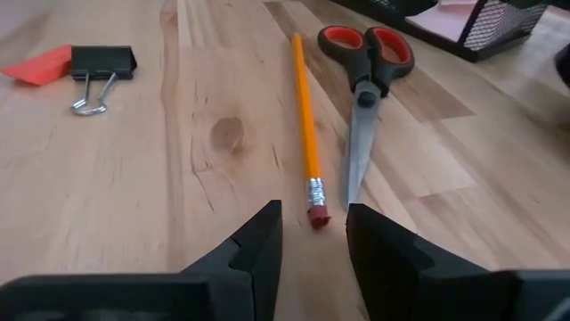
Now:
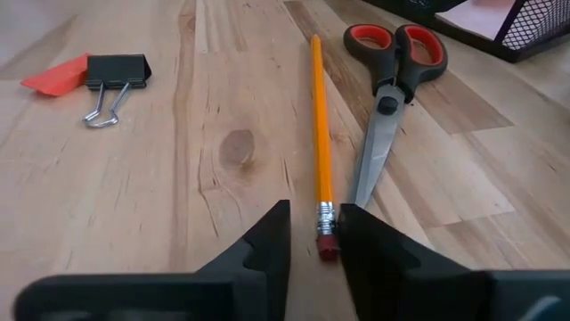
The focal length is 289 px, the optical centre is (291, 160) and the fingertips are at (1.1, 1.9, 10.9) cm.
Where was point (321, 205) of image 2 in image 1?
[310, 181]
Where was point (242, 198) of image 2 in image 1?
[235, 178]
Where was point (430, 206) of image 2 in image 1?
[406, 181]
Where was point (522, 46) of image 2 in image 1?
[481, 48]
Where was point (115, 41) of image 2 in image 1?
[96, 34]
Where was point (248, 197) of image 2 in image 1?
[240, 177]
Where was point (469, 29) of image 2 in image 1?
[436, 32]
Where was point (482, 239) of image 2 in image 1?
[450, 208]
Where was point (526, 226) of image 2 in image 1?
[487, 197]
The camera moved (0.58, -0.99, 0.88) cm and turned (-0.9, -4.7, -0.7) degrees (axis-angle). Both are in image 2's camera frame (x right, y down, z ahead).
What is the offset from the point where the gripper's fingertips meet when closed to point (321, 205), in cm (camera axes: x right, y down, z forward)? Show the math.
Same point in image 1: (310, 181)
Lens distortion: small
With the camera's turn undone = (310, 181) rotated by (0.9, 4.7, 0.7) degrees = (334, 177)
Parallax in y = 177 - 205 = -28 px
Pixels from centre = 177 - 160 = 17 px
Depth = (focal length * move down - pixels from centre * move ahead) / parallax = (289 * (-0.99) - 17 * 0.88) / (-28) = (-286.11 - 14.96) / (-28) = -301.07 / (-28) = 10.8 cm
Right of the camera = (x - centre x) * depth / focal length = (321 - 291) * 10.8 / 289 = 1.1 cm
Down from the camera = (y - centre y) * depth / focal length = (205 - 160) * 10.8 / 289 = 1.7 cm
From the fingertips = (right, down, depth) - fingertips = (1.1, 1.7, 10.8) - (1.1, 1.9, 10.9) = (0.0, -0.2, -0.1) cm
Between the fingers? yes
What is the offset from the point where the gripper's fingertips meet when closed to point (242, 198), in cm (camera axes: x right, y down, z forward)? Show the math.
Same point in image 1: (235, 178)
Lens distortion: small
With the camera's turn undone = (235, 178) rotated by (0.9, 4.7, 0.7) degrees = (259, 173)
Parallax in y = 173 - 198 = -25 px
Pixels from centre = 173 - 160 = 13 px
Depth = (focal length * move down - pixels from centre * move ahead) / parallax = (289 * (-0.99) - 13 * 0.88) / (-25) = (-286.11 - 11.44) / (-25) = -297.55 / (-25) = 11.9 cm
Right of the camera = (x - centre x) * depth / focal length = (242 - 291) * 11.9 / 289 = -2.0 cm
Down from the camera = (y - centre y) * depth / focal length = (198 - 160) * 11.9 / 289 = 1.6 cm
From the fingertips = (right, down, depth) - fingertips = (-2.0, 1.6, 11.9) - (1.1, 1.9, 10.9) = (-3.1, -0.3, 1.0) cm
Between the fingers? maybe
